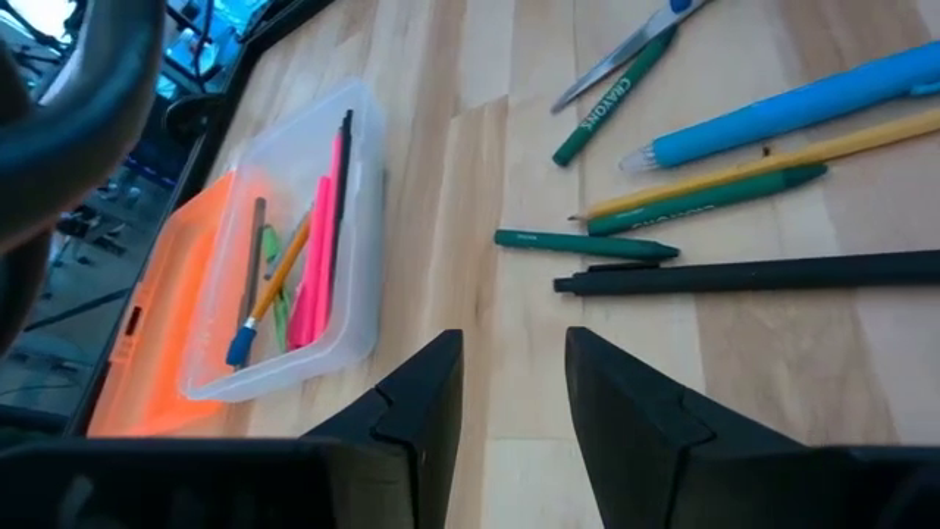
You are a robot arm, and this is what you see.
If your gaze crosses the photo side to side and lands on the green pencil @ 765,184 later than the yellow pencil @ 908,127, which edge is it heading toward, right or left?

Left.

If the photo were rotated 180 degrees, which side of the green pencil @ 765,184 would the yellow pencil @ 908,127 be on, left or right?

Left.

